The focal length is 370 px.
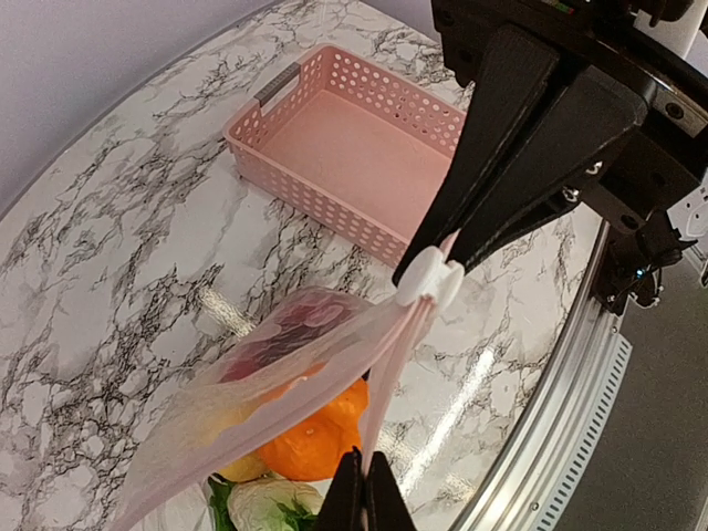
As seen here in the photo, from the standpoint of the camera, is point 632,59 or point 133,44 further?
point 133,44

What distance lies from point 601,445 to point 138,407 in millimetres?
575

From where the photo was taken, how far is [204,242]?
1.322ft

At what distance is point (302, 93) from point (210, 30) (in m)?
0.266

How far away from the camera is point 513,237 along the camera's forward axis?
0.118 meters

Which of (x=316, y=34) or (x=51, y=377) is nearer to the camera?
(x=51, y=377)

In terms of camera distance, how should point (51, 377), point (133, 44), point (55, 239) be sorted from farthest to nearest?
point (133, 44) → point (55, 239) → point (51, 377)

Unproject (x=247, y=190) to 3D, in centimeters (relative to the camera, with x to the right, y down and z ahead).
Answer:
(-13.8, -10.0, 43.4)

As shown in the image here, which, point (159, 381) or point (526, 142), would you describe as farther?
point (159, 381)

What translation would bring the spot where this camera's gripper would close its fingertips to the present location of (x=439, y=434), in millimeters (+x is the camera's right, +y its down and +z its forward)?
(85, 124, 285)

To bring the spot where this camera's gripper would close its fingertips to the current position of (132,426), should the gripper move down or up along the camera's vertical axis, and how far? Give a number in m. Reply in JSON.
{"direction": "down", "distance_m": 0.110}

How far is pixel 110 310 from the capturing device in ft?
1.172

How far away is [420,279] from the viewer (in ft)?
0.275

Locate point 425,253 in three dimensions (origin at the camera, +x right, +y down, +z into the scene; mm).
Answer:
(15, -4, 87)

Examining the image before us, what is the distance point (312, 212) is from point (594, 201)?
1.074 ft

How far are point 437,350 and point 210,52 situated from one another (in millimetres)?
564

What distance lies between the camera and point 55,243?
1.200 feet

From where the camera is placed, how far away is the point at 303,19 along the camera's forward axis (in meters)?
0.564

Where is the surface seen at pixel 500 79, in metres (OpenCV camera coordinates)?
(0.036, -0.050, 0.082)

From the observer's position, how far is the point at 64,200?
38.5cm

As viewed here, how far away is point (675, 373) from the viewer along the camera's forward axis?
0.460m

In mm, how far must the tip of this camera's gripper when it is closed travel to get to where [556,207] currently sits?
104

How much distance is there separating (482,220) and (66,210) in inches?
20.24

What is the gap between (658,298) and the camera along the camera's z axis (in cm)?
49.5

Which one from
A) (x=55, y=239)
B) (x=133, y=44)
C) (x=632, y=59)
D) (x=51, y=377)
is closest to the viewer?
(x=632, y=59)

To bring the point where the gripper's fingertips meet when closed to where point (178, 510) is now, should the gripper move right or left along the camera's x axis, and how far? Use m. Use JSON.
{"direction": "left", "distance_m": 0.191}

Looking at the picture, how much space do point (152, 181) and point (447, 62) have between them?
414 millimetres
